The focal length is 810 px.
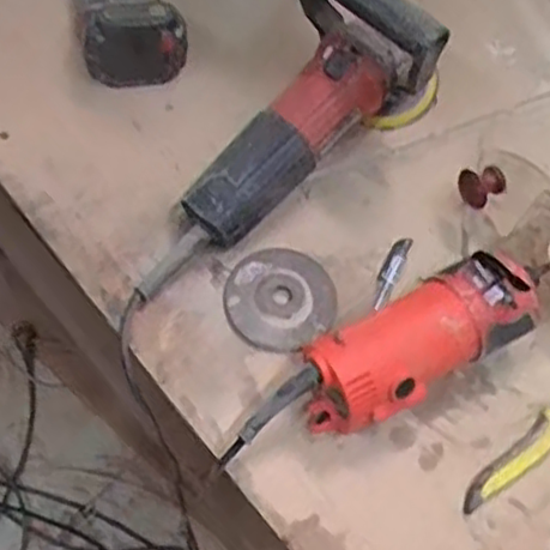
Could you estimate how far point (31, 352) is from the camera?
127.2 cm

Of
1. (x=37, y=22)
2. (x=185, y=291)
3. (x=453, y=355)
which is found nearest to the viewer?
(x=453, y=355)

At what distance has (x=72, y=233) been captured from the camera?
0.655m

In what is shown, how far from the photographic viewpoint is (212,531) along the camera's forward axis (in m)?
1.170

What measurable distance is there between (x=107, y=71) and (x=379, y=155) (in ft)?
0.814

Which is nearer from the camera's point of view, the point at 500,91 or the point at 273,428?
the point at 273,428

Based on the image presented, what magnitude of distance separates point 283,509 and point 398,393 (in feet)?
0.385

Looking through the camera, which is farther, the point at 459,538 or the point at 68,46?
the point at 68,46

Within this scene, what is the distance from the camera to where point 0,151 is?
0.669m

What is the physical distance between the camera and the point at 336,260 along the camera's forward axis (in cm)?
67.0

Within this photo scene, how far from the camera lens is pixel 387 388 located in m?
0.554

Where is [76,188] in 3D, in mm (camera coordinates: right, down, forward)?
(-165, -71, 665)

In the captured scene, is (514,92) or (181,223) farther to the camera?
(514,92)

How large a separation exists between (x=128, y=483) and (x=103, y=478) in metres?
0.040

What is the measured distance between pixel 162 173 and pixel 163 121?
49 mm

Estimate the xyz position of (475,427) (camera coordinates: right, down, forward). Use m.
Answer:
(0.150, 0.114, 0.623)

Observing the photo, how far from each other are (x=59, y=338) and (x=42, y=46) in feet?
2.191

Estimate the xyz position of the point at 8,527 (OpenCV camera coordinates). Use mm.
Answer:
(-397, 378, 1203)

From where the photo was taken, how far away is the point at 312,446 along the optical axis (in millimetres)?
600

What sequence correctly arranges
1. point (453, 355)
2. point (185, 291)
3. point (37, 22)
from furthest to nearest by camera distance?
point (37, 22), point (185, 291), point (453, 355)

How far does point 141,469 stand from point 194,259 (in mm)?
697

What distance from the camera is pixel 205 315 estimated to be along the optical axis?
630mm

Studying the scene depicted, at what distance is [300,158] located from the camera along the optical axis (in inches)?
24.96
